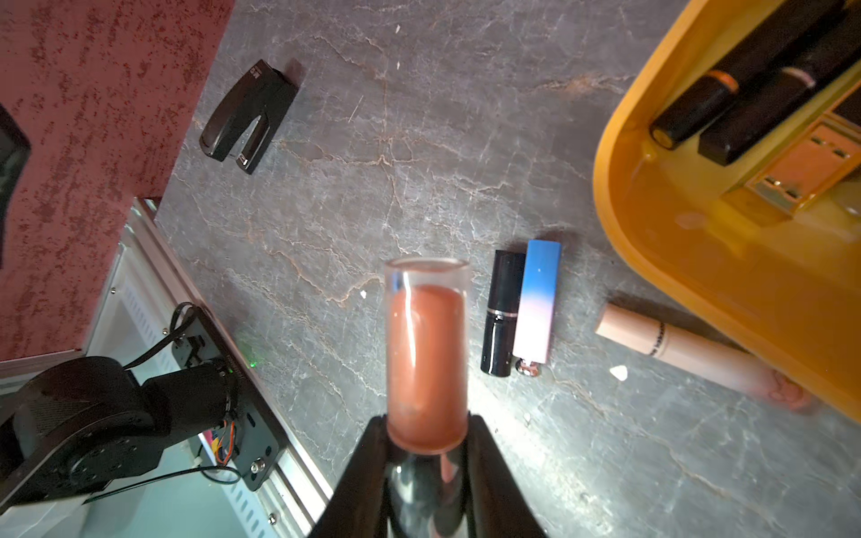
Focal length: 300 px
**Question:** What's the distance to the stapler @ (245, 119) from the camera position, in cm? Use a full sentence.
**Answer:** The stapler @ (245, 119) has a depth from the camera of 29.1 centimetres.

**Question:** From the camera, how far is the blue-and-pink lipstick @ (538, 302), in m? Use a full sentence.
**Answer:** From where the picture was taken, the blue-and-pink lipstick @ (538, 302) is about 0.183 metres away.

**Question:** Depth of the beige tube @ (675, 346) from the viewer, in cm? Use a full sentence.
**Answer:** The beige tube @ (675, 346) lies at roughly 15.6 centimetres from the camera.

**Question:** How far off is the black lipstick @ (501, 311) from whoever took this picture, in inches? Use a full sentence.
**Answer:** Looking through the camera, the black lipstick @ (501, 311) is about 7.6 inches away.

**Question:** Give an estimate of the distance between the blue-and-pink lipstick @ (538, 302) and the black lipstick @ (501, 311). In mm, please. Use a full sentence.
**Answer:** In the real scene, the blue-and-pink lipstick @ (538, 302) and the black lipstick @ (501, 311) are separated by 23 millimetres, point to point.

